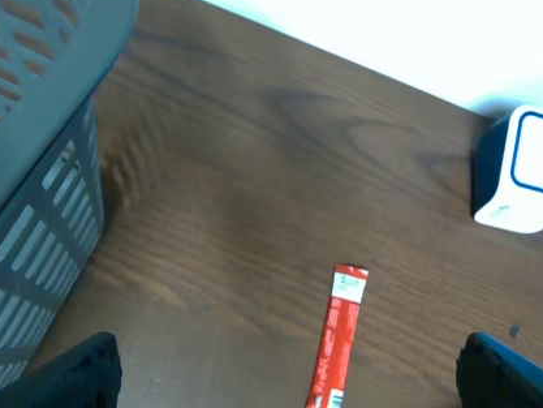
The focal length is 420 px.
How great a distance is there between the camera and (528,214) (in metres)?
0.456

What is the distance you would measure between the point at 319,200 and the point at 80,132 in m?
0.285

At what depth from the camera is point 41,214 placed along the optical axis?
0.221 meters

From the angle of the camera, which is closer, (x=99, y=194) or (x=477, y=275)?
(x=99, y=194)

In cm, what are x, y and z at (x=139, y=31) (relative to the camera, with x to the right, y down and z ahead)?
(-15.1, -19.8, 49.1)

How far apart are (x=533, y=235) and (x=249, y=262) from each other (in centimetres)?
34.9

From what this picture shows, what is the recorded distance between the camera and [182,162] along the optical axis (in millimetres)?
443

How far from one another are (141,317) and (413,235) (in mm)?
295

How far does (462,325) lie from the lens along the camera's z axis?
1.440ft

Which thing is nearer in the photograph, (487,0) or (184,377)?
(184,377)

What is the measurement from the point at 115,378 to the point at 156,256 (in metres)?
0.316

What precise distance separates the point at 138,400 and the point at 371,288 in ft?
0.791

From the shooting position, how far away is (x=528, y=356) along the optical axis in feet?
1.444

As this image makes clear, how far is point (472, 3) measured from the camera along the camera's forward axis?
429 millimetres

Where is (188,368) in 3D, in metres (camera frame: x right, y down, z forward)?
(-0.073, 0.144, 0.374)

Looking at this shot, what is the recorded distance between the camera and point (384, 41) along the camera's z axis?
1.648 ft

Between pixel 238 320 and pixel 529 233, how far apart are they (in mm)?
364

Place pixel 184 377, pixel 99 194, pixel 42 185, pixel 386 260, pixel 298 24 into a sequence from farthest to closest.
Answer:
1. pixel 298 24
2. pixel 386 260
3. pixel 184 377
4. pixel 99 194
5. pixel 42 185

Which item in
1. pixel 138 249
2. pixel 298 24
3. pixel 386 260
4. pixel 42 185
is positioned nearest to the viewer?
pixel 42 185

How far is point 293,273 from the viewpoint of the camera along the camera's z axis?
0.424 m

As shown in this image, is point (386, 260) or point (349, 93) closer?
point (386, 260)

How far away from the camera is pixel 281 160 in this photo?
467 mm

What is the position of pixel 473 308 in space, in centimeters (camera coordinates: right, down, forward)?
(21.9, 11.3, 44.8)
